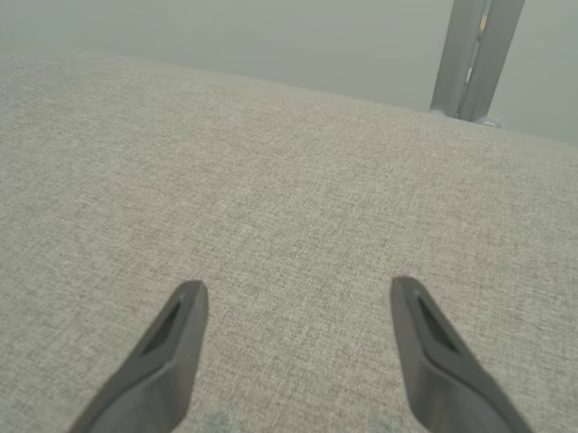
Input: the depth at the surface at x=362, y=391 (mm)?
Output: Depth: 139 mm.
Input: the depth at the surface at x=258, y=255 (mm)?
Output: Depth: 185 mm.
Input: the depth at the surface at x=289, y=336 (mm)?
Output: Depth: 154 mm.
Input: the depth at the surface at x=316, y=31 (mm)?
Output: Depth: 622 mm.
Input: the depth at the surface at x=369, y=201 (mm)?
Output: Depth: 219 mm.
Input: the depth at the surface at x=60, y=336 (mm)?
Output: Depth: 152 mm.
